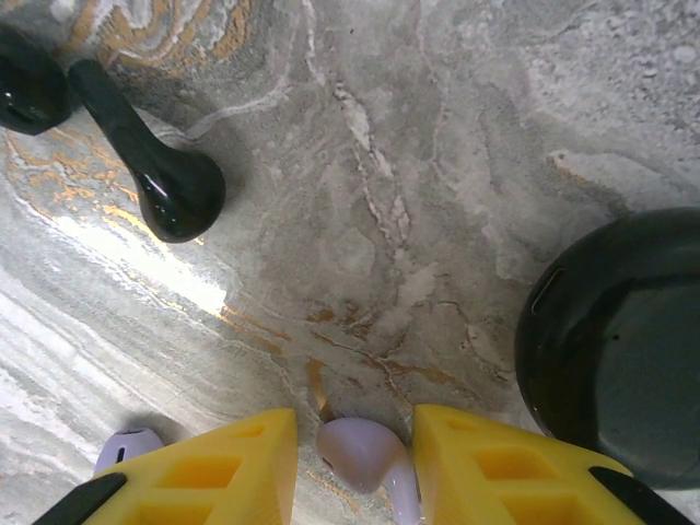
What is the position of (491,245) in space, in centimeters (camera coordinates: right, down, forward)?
(2.6, -0.3, 7.9)

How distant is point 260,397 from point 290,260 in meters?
0.032

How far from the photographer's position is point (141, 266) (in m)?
0.083

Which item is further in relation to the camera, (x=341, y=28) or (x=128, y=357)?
(x=128, y=357)

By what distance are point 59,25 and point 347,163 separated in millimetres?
52

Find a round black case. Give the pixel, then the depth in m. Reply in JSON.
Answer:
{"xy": [618, 345], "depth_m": 0.068}

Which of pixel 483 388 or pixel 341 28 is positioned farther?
pixel 483 388

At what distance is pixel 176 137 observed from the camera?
0.247 ft

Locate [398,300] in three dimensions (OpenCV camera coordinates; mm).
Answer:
(9, 7, 84)

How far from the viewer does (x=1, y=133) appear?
3.00 inches

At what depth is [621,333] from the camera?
67 millimetres

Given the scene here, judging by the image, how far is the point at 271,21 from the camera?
0.225 ft

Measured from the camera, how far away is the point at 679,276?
0.065 m

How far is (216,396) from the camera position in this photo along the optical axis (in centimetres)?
9.3

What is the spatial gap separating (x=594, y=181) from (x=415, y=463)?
69 millimetres

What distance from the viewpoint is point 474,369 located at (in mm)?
88

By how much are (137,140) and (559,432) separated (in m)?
0.086
